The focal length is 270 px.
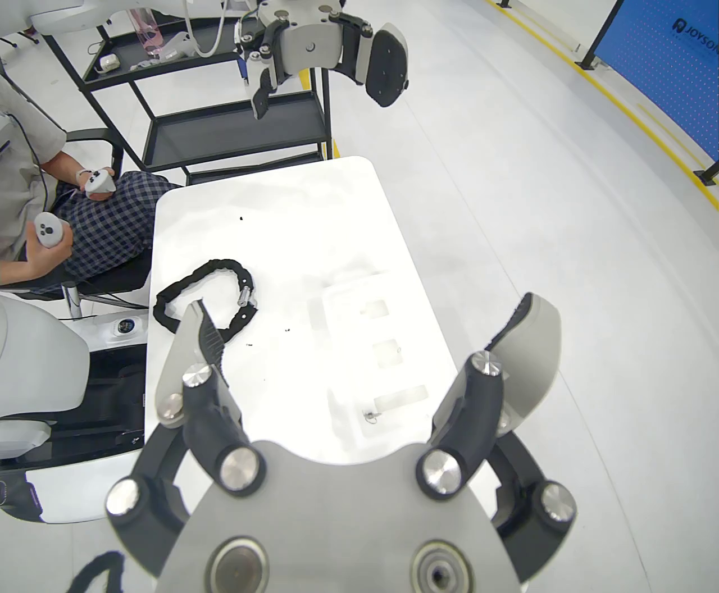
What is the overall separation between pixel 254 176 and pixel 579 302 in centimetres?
144.5

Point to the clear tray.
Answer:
(348, 337)

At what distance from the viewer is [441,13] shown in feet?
7.877

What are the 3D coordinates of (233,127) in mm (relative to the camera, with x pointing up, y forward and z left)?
(666, 1126, 502)

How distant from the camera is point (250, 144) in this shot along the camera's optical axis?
1.073 meters

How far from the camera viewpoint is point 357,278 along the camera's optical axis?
0.570 m

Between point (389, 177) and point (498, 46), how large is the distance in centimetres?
191.9

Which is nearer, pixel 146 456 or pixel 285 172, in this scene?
pixel 146 456

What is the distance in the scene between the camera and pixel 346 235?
2.129 feet

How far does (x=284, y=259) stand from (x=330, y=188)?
0.235 metres

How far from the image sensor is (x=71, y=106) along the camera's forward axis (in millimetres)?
1771

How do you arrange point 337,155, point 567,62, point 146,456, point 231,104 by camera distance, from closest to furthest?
point 146,456 → point 231,104 → point 337,155 → point 567,62

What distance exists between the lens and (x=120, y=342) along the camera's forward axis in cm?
77.1

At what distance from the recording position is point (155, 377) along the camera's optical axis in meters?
0.507

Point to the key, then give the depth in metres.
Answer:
(371, 416), 0.455 metres

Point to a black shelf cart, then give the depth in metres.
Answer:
(224, 123), 1.140 metres

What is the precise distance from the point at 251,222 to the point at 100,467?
2.455 ft

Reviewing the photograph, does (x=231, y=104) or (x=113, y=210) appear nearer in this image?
(x=113, y=210)

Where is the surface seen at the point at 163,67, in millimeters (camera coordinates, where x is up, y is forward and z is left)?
(656, 761, 569)

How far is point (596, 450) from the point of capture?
929mm
